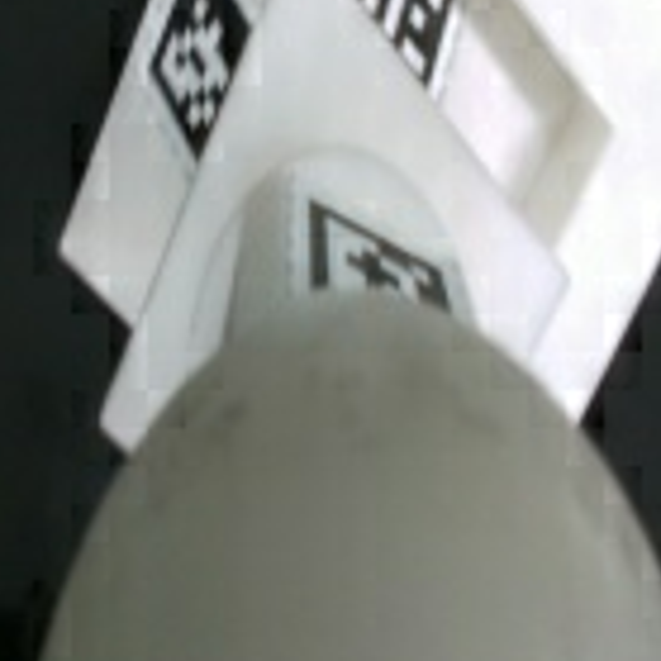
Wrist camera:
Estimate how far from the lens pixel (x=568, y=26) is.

approx. 15.1 cm

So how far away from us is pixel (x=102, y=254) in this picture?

approx. 17.1 cm

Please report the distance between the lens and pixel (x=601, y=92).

approx. 15.5 cm

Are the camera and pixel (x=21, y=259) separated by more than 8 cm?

yes

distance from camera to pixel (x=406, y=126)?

approx. 11.9 cm

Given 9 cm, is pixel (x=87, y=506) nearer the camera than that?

no

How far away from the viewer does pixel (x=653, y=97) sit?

approx. 15.7 cm

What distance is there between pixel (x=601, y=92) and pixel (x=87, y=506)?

approx. 13.8 cm

